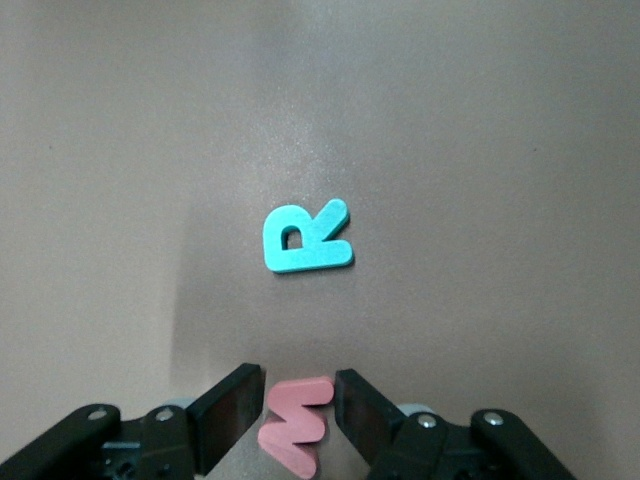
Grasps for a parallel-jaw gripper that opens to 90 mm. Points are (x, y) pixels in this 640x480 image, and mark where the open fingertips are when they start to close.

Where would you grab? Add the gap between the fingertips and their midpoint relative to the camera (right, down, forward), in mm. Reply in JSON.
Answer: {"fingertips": [[302, 179], [312, 297]], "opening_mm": 48, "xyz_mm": [-6, -3, 155]}

